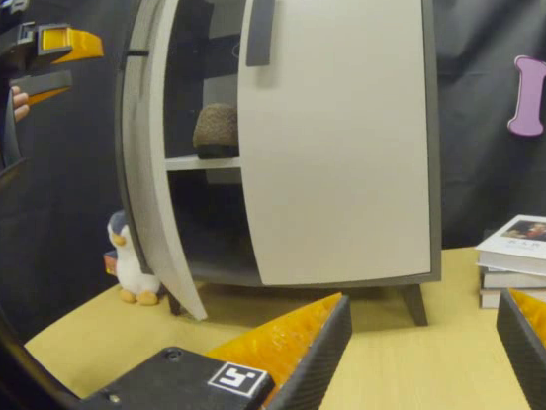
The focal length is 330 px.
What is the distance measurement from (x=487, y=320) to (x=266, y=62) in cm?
55.7

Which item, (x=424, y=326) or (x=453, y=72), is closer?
(x=424, y=326)

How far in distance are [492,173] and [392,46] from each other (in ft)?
2.225

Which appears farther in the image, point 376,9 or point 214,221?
point 214,221

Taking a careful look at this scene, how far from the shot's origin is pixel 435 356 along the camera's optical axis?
1.218 feet

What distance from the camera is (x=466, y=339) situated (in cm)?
38.2

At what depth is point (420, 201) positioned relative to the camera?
0.395 metres

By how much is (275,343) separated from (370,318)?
459 mm

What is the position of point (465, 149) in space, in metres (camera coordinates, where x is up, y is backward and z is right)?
(0.186, -0.786, 0.557)

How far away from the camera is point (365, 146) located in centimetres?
38.9

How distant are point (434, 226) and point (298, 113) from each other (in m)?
0.260

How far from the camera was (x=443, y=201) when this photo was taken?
85.1 centimetres

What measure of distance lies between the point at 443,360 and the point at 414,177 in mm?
308

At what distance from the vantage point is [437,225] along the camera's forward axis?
15.83 inches

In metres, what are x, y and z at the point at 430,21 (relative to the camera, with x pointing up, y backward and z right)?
(0.293, -0.330, 0.192)

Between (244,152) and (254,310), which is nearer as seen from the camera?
(244,152)

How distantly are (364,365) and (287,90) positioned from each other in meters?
0.442

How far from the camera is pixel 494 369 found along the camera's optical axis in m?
0.298

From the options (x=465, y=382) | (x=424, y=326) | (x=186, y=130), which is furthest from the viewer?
(x=186, y=130)

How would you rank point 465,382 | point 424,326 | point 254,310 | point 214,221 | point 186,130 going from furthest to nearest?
point 214,221 > point 186,130 > point 254,310 > point 424,326 > point 465,382

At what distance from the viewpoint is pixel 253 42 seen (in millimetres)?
355

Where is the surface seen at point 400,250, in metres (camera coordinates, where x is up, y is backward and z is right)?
(-0.075, -0.418, 0.176)

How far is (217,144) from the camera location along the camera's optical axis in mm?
452
